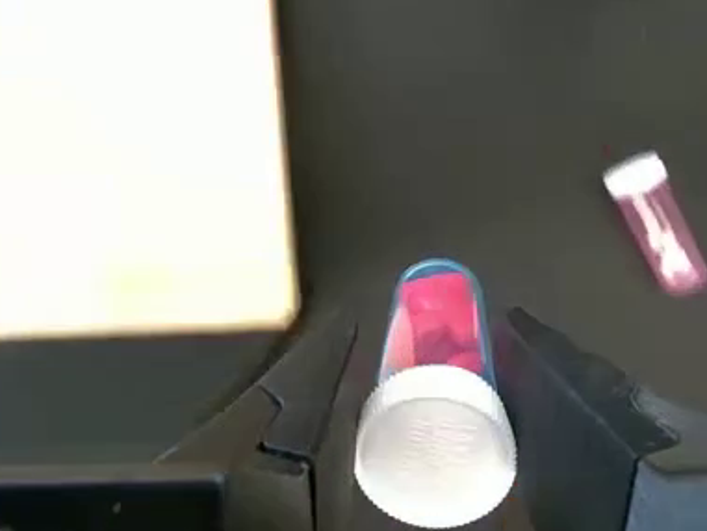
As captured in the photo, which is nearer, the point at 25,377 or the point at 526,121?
the point at 526,121

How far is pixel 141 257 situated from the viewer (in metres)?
0.287

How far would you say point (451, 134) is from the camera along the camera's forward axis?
30.3cm

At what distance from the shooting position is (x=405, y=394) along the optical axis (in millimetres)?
88

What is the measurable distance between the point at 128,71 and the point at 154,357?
0.153m

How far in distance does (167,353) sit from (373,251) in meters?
0.127

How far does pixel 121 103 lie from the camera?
27.5 cm

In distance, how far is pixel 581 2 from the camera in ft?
0.938

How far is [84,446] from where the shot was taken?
13.99 inches

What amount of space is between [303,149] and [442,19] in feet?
0.311

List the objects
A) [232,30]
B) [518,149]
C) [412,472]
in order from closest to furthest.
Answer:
[412,472]
[232,30]
[518,149]

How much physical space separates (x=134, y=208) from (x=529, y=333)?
23.2 cm

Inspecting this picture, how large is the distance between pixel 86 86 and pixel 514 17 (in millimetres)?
204

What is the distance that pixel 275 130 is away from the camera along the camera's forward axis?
268 mm

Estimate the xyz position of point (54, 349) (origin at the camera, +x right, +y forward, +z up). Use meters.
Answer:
(-0.165, 0.347, -0.047)

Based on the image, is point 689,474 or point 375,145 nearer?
point 689,474

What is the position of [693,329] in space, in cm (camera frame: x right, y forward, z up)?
(17.5, 30.5, -3.3)

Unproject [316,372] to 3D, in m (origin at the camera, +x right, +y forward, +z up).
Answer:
(-0.005, 0.081, -0.014)

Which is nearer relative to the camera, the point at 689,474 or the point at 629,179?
the point at 689,474

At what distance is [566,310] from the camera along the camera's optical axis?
1.020 feet

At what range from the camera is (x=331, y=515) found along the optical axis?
78mm

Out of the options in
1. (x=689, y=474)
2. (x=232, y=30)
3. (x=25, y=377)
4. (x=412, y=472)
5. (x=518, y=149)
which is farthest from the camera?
(x=25, y=377)

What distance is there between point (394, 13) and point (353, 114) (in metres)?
0.053
